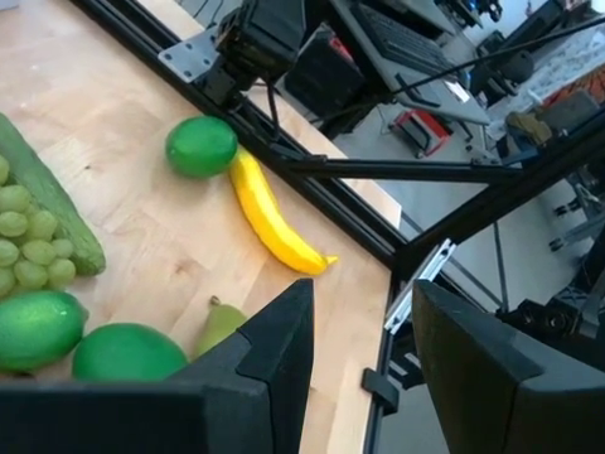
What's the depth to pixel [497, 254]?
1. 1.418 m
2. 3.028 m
2
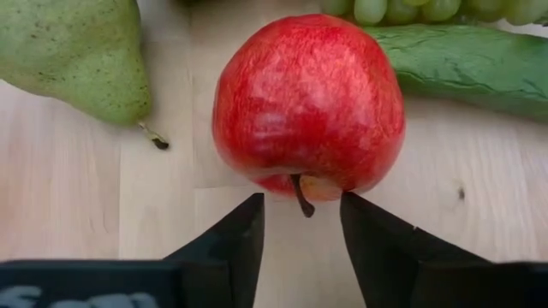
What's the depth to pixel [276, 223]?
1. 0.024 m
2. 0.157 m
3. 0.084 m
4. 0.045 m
2
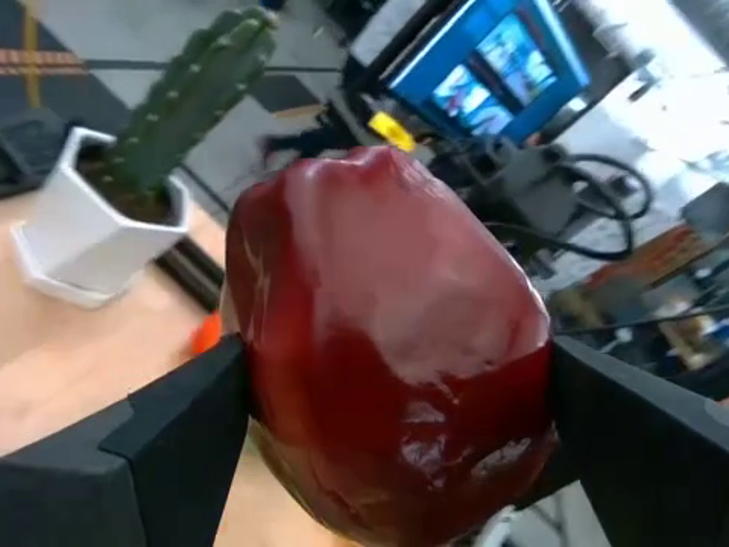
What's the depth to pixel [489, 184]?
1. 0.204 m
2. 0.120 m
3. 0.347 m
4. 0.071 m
3
